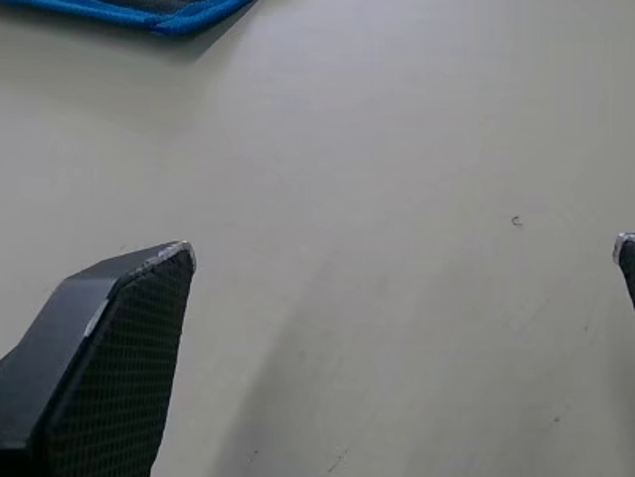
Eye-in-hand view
What is the depth value of pixel (258, 328)?
It's about 13.6 centimeters away.

Depth to pixel (536, 240), please.
Its depth is about 14.3 centimeters.

For pixel (414, 86) and pixel (505, 221), whose distance to the camera is larger?
Pixel (414, 86) is the more distant one.

